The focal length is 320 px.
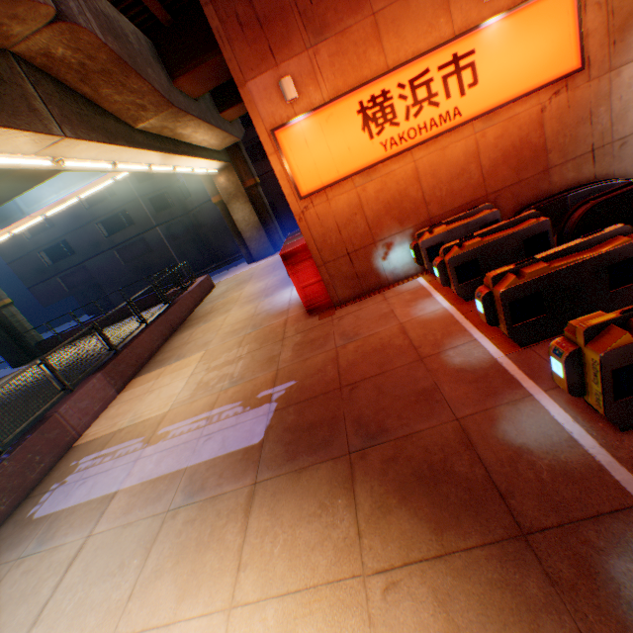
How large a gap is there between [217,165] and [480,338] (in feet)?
58.0

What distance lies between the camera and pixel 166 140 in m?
11.5

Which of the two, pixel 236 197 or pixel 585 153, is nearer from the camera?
pixel 585 153

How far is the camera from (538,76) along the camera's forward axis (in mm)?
6910

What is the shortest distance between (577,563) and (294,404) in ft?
14.0

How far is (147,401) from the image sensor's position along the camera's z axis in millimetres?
8930

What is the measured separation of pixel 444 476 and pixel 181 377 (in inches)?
316

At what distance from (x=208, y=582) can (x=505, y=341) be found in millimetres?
5250

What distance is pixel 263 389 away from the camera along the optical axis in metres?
6.91

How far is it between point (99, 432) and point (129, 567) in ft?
17.3

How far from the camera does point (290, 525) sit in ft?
12.6

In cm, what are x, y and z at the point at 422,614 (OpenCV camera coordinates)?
(89, 250, 266)

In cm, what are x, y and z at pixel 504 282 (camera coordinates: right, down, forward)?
(268, -49, 450)

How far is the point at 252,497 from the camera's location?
4.46 meters

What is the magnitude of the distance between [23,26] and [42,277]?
37.9m

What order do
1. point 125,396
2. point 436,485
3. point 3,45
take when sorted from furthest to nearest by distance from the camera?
point 125,396 → point 3,45 → point 436,485

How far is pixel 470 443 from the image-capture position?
3.82 metres

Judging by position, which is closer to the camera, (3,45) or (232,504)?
(232,504)

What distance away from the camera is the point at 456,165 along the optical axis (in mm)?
7785

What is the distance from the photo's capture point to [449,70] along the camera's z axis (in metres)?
6.86

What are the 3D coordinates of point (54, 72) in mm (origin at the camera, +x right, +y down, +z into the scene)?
(-5641, -5257, 6824)

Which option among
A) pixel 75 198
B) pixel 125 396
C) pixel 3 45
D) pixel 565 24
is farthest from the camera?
pixel 75 198

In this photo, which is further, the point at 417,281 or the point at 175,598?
the point at 417,281
